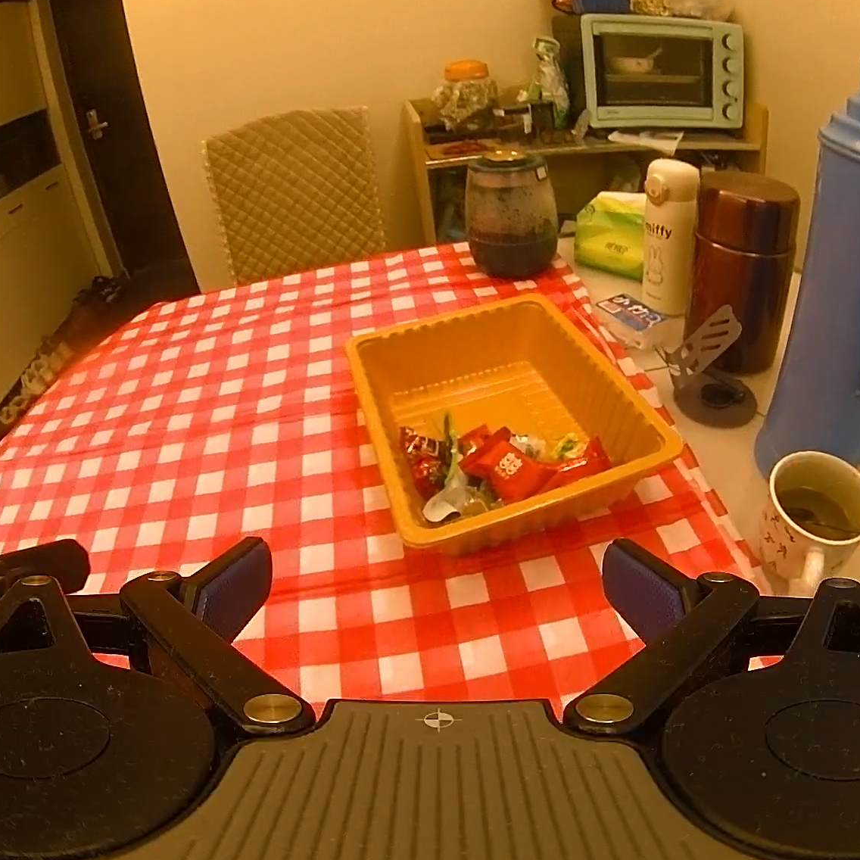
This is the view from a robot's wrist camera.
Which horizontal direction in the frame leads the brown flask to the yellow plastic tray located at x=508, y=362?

Left.

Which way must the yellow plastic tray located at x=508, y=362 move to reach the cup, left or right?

Right.

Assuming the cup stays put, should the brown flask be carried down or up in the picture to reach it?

Down.

